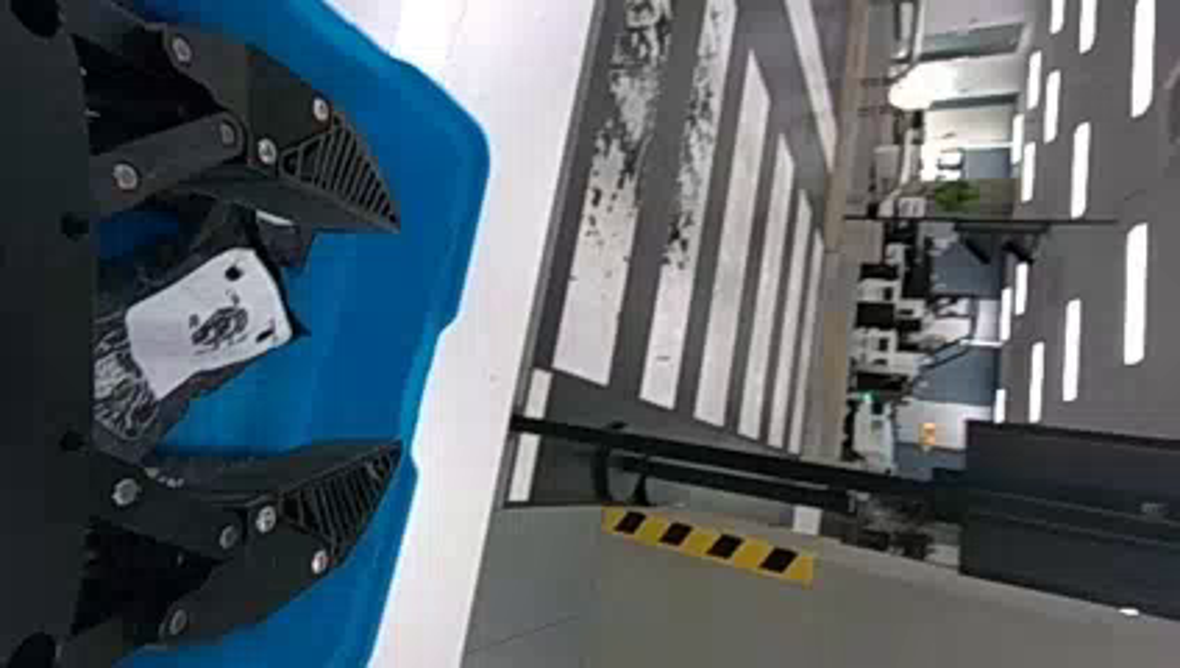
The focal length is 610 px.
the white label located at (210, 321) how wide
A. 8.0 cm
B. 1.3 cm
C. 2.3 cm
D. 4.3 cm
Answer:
D
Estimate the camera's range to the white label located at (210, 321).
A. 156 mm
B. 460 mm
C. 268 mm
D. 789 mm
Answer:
C
